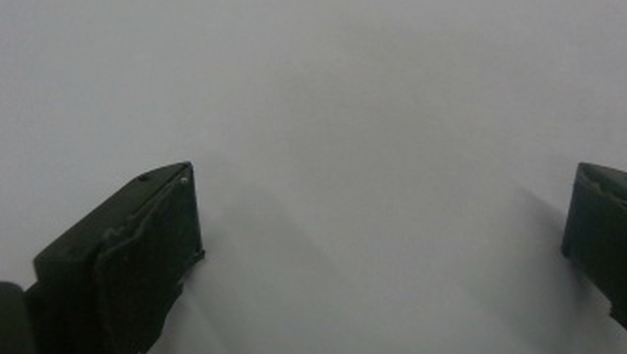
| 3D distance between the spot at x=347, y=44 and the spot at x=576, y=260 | 8.7cm |
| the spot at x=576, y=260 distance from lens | 8.3cm |
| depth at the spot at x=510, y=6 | 12.9cm |
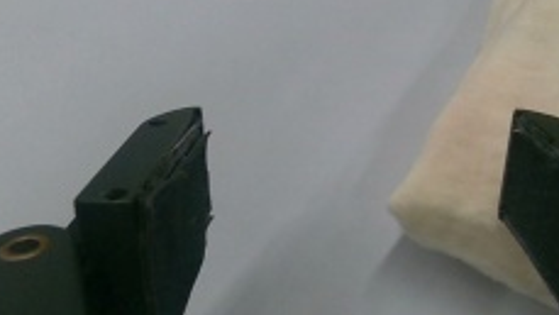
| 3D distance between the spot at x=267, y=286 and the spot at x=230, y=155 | 4.1cm |
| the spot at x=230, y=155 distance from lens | 15.6cm |
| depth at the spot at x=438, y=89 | 16.5cm |
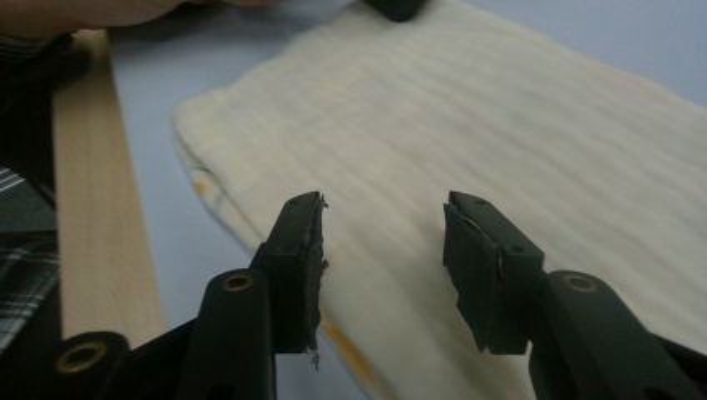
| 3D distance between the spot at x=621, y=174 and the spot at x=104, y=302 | 20.5cm |
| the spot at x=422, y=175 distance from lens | 14.0cm |
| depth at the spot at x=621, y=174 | 12.8cm |
